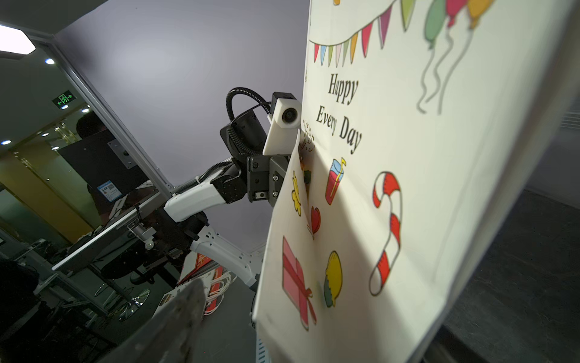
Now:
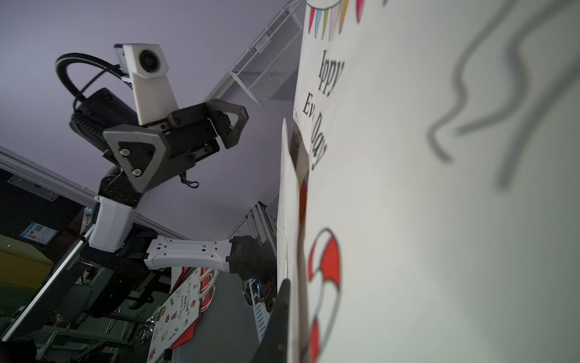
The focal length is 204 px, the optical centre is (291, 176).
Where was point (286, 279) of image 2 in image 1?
moved
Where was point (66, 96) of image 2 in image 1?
[178, 99]
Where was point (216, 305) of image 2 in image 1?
[220, 314]
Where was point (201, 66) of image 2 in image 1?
hidden
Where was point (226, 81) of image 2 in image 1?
hidden
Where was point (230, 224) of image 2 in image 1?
[253, 243]
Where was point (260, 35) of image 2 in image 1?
hidden
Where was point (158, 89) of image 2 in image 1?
[276, 140]
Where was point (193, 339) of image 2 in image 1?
hidden
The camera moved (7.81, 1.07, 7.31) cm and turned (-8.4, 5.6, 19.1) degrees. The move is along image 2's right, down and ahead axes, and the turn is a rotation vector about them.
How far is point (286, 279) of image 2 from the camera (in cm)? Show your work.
Same point in image 1: it moved, so can't triangulate
Depth ≈ 8.8 cm
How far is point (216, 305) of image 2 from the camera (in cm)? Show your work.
Same point in image 1: (220, 314)
Lens distortion: small, but non-square pixels can throw off triangulation
Depth ≈ 67.6 cm
